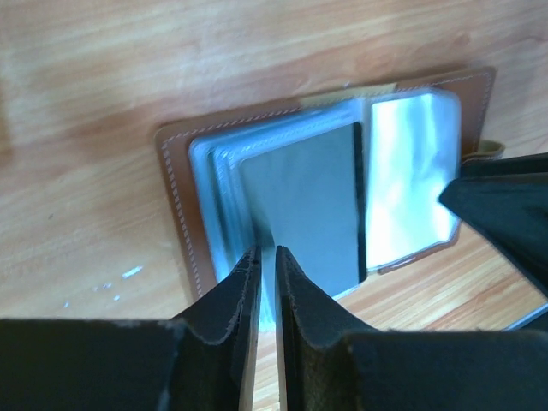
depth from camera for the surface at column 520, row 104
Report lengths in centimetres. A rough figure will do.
21 centimetres.
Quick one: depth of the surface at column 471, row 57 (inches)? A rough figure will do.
7 inches.
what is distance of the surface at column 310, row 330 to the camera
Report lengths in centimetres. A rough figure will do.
7 centimetres.
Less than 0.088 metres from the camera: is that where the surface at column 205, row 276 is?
No.
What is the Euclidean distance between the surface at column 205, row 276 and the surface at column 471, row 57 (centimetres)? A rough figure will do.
16 centimetres.
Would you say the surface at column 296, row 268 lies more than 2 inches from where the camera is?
Yes.
